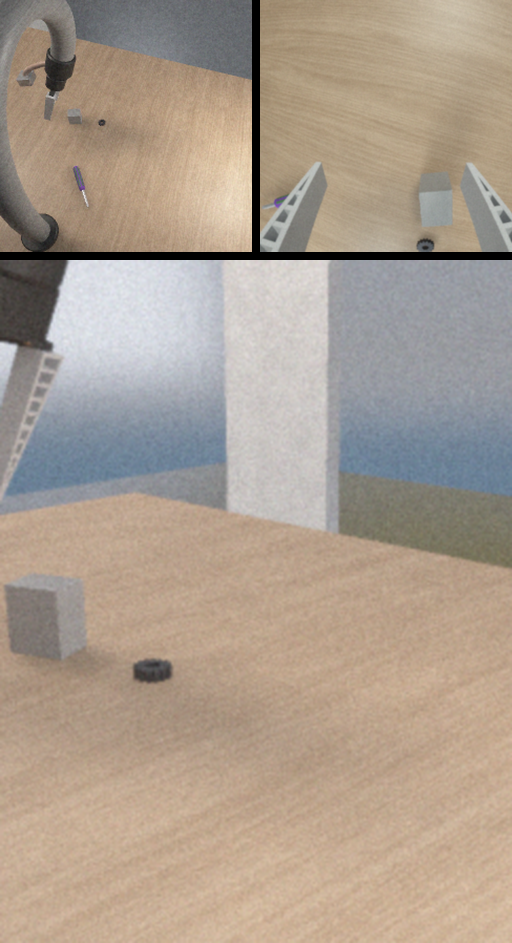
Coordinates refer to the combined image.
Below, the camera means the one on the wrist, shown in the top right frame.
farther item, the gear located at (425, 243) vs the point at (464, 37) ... The gear located at (425, 243)
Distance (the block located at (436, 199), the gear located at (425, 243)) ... 10 cm
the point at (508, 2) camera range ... 15 cm
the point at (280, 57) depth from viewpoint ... 22 cm
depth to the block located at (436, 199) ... 15 cm
